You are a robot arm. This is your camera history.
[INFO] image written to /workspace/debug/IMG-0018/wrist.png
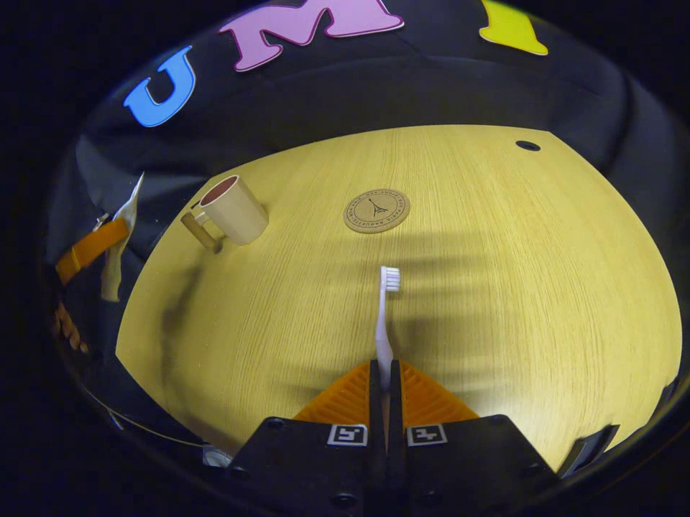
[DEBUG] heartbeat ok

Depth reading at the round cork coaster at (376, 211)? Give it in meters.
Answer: 0.305 m.
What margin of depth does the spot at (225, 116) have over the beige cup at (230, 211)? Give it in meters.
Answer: 0.131 m.
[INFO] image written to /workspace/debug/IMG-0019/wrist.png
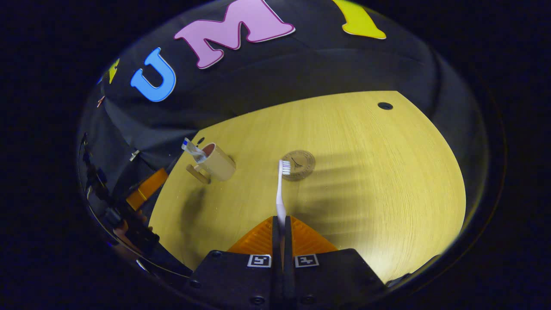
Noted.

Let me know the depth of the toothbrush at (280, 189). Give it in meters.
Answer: 0.173 m.
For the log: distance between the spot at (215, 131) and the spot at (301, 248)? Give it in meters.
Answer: 0.662 m.
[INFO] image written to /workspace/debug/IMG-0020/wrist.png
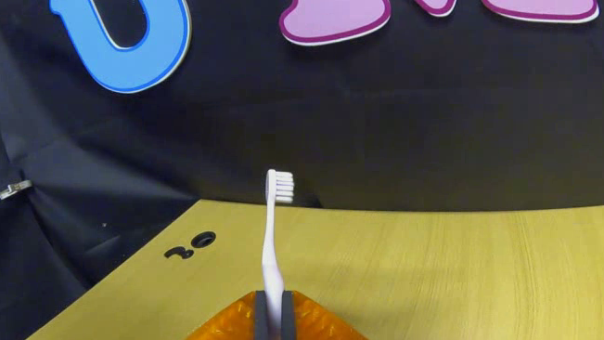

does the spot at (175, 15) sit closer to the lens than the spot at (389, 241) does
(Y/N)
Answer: Y.
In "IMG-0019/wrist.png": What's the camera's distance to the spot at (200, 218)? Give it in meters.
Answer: 0.315 m.
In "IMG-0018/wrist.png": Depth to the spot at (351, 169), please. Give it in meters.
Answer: 0.400 m.
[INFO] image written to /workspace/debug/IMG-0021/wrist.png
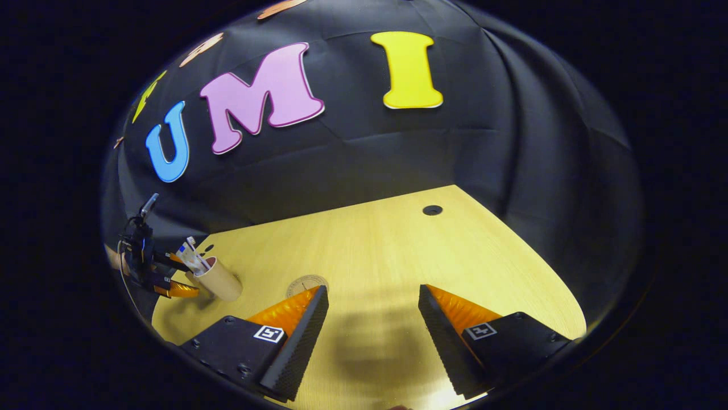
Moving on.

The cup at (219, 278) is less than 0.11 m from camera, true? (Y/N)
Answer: N.
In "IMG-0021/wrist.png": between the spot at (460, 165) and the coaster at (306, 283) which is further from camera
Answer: The spot at (460, 165).
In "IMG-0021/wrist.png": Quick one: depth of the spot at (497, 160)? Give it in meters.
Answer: 0.449 m.
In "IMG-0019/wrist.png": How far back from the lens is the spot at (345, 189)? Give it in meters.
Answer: 0.237 m.
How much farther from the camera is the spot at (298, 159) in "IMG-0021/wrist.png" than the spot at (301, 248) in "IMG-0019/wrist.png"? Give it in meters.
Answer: 0.375 m.
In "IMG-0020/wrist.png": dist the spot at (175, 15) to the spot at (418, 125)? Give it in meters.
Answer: 0.340 m.
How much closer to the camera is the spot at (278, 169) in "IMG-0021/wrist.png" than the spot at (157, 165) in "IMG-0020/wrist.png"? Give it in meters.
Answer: 0.101 m.
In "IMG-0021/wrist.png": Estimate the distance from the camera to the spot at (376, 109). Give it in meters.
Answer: 0.389 m.
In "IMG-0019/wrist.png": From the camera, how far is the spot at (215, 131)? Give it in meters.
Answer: 0.618 m.
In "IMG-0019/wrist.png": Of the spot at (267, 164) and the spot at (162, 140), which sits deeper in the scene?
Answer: The spot at (162, 140).
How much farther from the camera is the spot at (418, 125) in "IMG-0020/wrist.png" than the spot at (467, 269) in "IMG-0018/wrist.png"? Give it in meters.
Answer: 0.118 m.
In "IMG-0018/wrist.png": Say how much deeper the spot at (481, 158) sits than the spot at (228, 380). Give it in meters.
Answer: 0.099 m.
